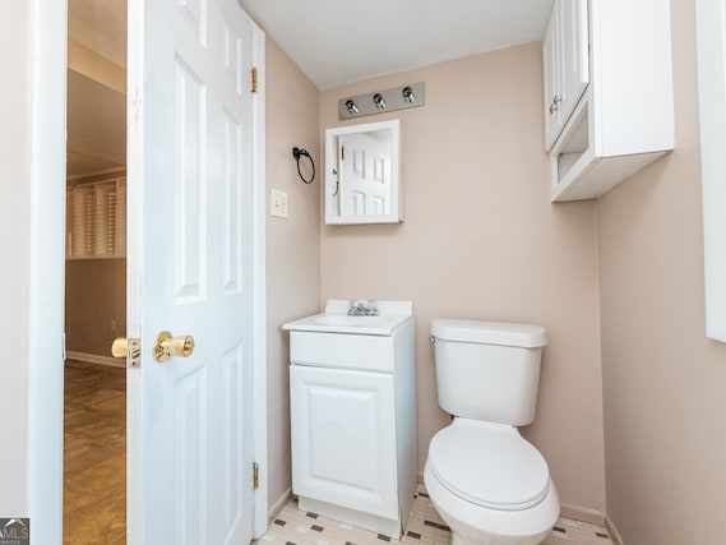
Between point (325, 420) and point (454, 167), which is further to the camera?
point (454, 167)

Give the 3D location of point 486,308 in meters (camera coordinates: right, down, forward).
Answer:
(0.59, 0.17, 1.59)

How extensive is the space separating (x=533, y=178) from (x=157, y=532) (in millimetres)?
1812

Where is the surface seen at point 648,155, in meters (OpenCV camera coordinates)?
(0.76, -0.31, 0.89)

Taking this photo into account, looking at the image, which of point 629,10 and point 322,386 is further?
point 322,386

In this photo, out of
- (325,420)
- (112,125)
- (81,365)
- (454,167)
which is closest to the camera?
(325,420)

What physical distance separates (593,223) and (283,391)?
5.15 feet

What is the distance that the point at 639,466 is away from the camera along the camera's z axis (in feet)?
3.64

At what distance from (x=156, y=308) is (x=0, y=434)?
0.33 meters

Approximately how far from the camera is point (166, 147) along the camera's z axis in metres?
0.78

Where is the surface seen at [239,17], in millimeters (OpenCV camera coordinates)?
(-457, -941, 1203)

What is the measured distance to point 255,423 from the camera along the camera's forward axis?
1306 mm

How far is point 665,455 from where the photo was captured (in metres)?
0.95

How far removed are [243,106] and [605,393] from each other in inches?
73.3

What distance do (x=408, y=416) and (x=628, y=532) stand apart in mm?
855

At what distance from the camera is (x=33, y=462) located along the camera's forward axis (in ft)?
2.02

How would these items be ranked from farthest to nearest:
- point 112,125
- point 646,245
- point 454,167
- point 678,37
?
point 112,125, point 454,167, point 646,245, point 678,37

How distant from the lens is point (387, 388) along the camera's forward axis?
130cm

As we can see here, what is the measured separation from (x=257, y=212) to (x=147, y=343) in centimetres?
72

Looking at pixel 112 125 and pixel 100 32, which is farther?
pixel 112 125

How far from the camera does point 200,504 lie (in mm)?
939

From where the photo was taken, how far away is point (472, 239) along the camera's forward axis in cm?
162

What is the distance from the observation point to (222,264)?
107 centimetres
